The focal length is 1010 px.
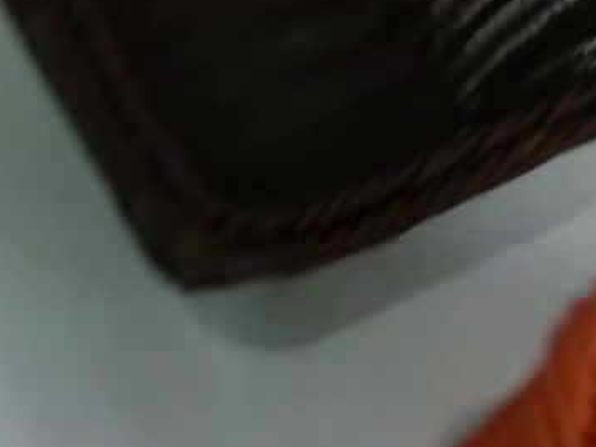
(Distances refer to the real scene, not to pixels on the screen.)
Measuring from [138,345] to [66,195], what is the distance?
5.8 centimetres

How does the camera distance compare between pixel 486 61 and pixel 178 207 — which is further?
pixel 486 61

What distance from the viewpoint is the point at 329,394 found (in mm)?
358

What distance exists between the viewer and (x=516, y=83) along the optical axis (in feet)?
1.272

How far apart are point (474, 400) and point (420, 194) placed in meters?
0.120

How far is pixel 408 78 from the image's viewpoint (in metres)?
0.398

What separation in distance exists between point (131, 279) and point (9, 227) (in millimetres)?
45

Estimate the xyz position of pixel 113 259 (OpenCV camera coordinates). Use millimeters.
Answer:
(-64, 12, 347)

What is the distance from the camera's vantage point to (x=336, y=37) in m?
0.394

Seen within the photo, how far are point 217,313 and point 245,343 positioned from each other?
0.014 metres

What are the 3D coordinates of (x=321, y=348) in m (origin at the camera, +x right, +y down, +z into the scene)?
(0.008, 0.044, 0.362)

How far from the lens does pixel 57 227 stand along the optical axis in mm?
344

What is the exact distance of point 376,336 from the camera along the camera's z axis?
14.60 inches

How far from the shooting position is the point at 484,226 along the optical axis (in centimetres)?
39.8

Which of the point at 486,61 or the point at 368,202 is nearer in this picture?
the point at 368,202

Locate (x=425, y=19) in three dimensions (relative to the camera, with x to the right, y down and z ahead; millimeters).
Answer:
(50, -81, 408)

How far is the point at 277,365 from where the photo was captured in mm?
355

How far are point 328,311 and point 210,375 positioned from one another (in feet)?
0.162

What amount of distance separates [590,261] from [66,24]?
9.14 inches

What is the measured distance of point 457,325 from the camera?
15.05 inches

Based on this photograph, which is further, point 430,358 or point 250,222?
point 430,358
